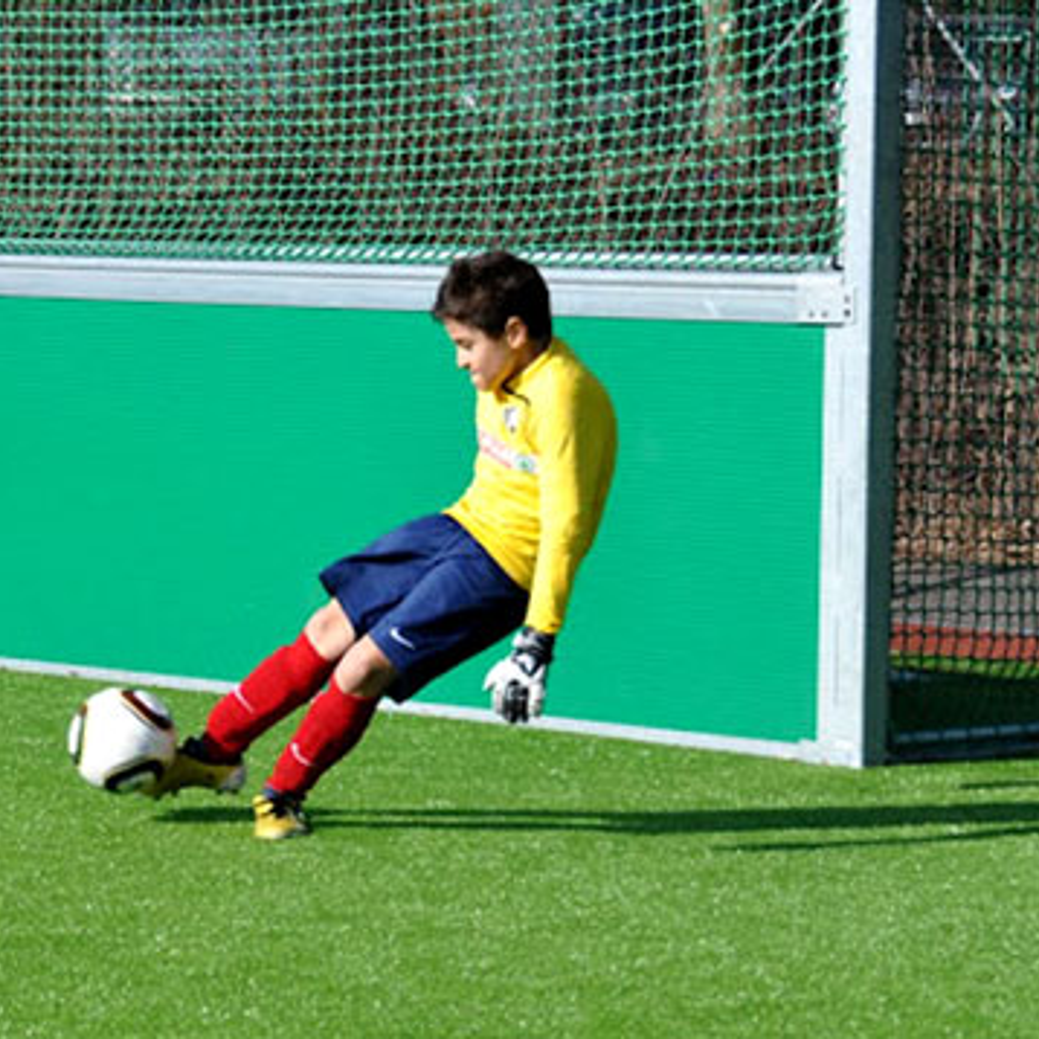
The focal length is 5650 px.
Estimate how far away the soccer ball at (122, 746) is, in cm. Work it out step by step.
Edges: (66, 740), (179, 740)
Real size ≈ 28.0 cm
Apparent size = 179 - 66 = 113 px
Depth = focal length · real size / apparent size = 5650 · 28.0 / 113 = 1400.0 cm
